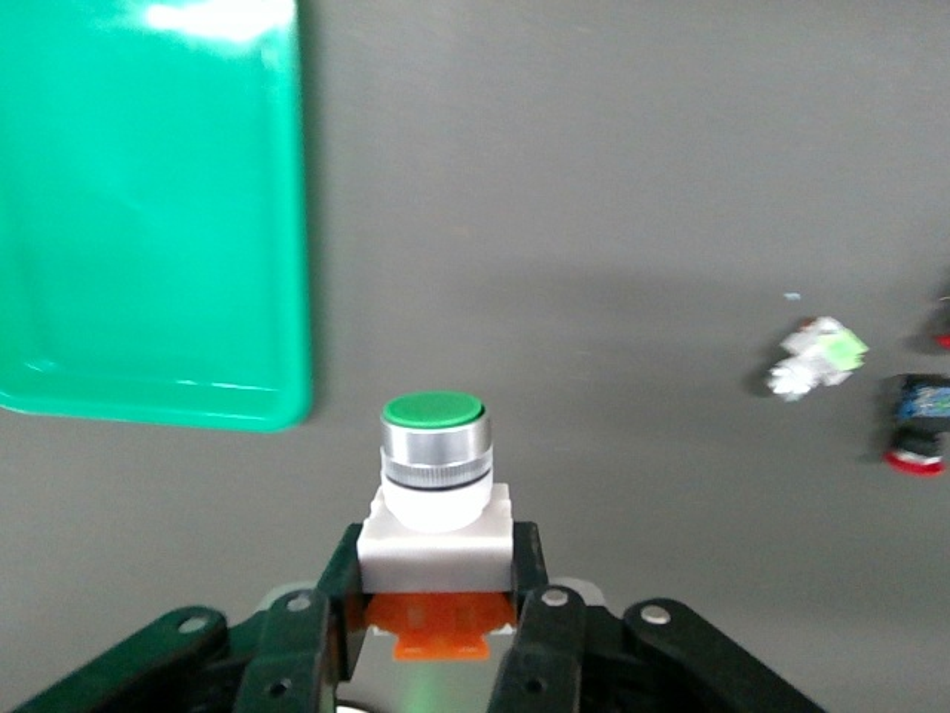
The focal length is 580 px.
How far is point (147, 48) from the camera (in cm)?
37.7
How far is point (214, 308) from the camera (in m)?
0.445
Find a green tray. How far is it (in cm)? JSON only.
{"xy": [153, 238], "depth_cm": 42.6}
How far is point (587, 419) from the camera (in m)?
0.471
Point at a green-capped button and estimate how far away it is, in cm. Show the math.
Location: (423, 409)
Edges: (383, 409), (483, 409)
Span in pixels = 483 - 383 = 100 px
Real span ≈ 2.4 cm
Depth = focal length · real span / span in pixels = 580 · 2.4 / 100 = 13.9 cm
